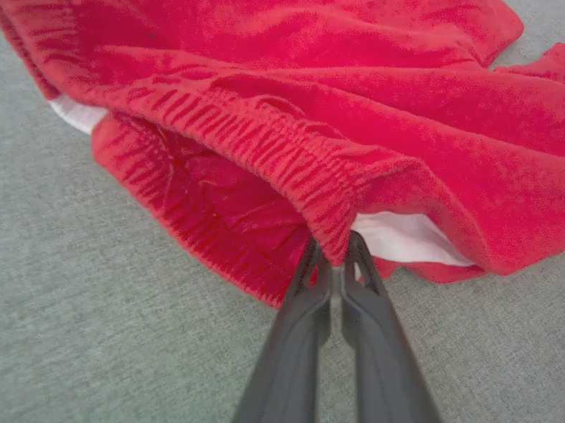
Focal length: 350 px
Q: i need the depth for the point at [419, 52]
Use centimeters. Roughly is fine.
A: 17
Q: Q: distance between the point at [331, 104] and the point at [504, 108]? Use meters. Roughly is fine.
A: 0.10
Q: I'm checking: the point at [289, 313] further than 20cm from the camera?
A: No
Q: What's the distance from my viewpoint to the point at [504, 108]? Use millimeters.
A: 166
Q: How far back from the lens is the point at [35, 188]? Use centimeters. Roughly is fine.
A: 15
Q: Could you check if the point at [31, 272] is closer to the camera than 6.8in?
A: Yes
